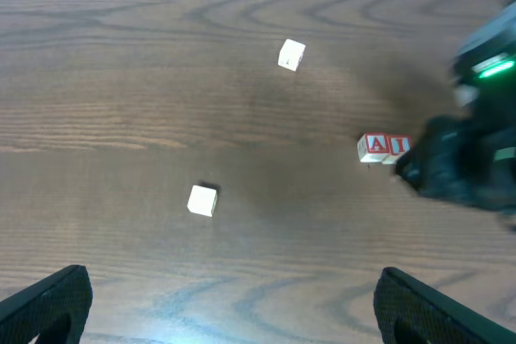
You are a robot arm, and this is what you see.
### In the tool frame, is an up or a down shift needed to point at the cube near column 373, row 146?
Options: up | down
down

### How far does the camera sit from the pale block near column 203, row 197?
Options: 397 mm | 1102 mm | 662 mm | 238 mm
397 mm

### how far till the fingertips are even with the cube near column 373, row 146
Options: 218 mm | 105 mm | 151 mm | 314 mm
314 mm

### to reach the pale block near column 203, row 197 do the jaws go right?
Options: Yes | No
No

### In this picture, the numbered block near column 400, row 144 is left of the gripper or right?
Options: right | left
right

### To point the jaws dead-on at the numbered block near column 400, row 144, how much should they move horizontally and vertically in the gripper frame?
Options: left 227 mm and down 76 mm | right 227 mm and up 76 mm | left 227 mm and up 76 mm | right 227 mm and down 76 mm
right 227 mm and down 76 mm

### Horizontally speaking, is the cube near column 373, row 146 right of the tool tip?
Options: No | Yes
Yes

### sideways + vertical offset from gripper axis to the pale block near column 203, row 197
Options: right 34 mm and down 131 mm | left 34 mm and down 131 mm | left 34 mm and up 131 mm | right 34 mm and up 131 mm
left 34 mm and down 131 mm

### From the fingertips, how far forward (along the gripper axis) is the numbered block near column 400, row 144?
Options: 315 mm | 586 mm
315 mm

